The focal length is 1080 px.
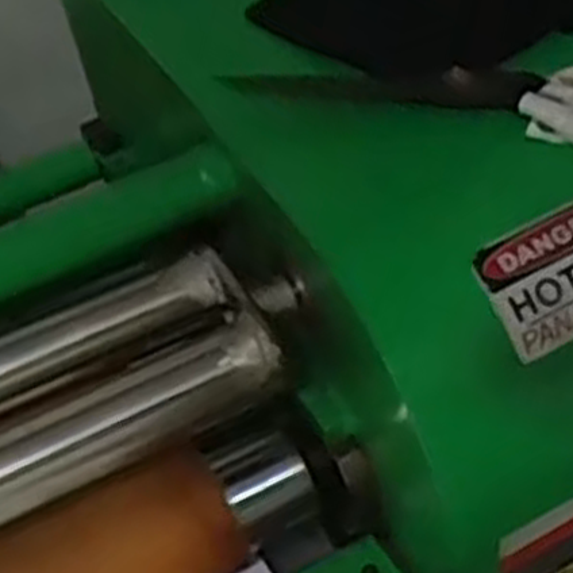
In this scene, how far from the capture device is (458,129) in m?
0.684

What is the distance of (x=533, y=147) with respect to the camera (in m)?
0.660

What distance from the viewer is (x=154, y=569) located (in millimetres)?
693

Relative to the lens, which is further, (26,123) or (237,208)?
(26,123)

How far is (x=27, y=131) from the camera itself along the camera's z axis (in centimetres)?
173.8

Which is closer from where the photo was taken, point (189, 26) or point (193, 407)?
point (193, 407)

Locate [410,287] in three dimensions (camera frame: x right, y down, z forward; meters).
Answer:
(0.085, 0.000, 0.744)

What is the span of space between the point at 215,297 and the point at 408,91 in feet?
0.588

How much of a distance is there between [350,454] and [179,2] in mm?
360

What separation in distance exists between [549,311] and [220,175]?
0.223 meters

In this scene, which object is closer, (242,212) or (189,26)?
(242,212)

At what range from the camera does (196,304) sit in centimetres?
67.9

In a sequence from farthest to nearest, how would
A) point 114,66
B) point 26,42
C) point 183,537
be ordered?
point 26,42, point 114,66, point 183,537

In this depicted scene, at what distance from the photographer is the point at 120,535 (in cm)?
68.7

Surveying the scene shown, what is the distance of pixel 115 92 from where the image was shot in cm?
97.9

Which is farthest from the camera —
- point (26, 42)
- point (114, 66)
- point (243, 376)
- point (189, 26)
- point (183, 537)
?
point (26, 42)

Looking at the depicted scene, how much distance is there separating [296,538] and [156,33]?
0.373m

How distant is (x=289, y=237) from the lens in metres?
0.687

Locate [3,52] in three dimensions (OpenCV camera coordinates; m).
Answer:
(-0.401, -0.332, 1.626)

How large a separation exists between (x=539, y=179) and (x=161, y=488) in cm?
30.4

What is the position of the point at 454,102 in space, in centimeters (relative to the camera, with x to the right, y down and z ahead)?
(10.6, -11.6, 68.8)

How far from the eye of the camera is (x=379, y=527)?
0.743m

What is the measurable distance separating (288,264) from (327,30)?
7.68 inches
